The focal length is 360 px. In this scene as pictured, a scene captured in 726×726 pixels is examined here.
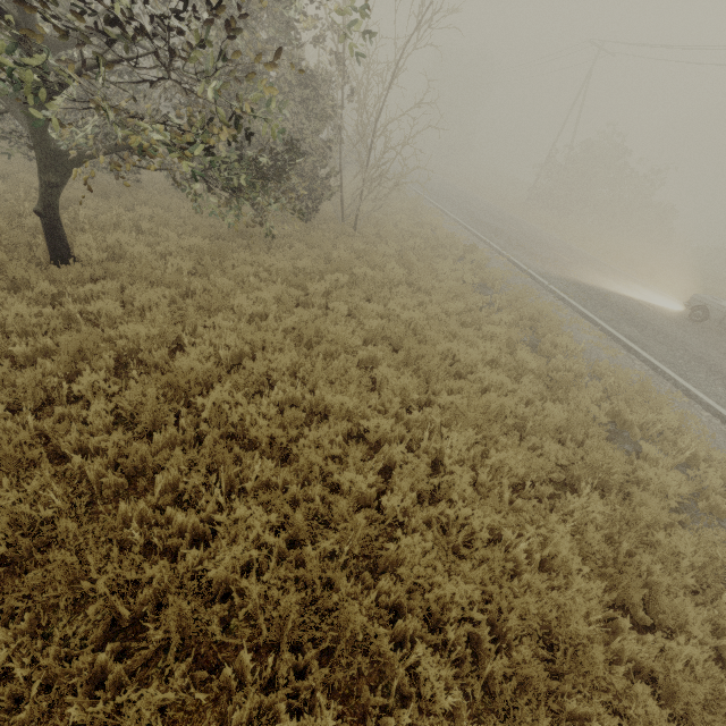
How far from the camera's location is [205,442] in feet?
15.1

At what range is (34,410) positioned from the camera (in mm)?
4824

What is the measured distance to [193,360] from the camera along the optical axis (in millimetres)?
5781

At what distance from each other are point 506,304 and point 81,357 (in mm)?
10349

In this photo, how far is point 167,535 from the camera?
3715mm

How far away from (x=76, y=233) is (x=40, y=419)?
5.75 meters

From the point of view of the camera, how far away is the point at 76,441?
4352mm

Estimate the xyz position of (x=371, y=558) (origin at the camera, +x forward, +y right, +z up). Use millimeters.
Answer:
(4148, 97, -2236)

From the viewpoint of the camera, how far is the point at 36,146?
6.45 metres

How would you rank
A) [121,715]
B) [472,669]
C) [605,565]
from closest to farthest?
[121,715]
[472,669]
[605,565]

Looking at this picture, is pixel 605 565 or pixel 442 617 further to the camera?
pixel 605 565

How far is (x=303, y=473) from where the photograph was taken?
446 centimetres

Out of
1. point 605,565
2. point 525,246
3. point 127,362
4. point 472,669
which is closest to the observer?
point 472,669

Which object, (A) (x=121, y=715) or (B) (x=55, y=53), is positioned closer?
(A) (x=121, y=715)

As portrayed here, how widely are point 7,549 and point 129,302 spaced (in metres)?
4.99

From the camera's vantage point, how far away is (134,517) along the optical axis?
3.67 metres

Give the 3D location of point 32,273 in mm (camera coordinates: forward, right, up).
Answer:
(6363, -5797, 1561)

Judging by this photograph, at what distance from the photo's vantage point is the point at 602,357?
31.7 feet

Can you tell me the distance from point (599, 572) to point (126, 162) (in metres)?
7.62

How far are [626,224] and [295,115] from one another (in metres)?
31.2

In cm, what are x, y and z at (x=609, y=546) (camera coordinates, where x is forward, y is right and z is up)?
(462, 314, -233)

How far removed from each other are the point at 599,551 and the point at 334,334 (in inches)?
215

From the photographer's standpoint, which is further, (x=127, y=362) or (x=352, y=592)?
(x=127, y=362)
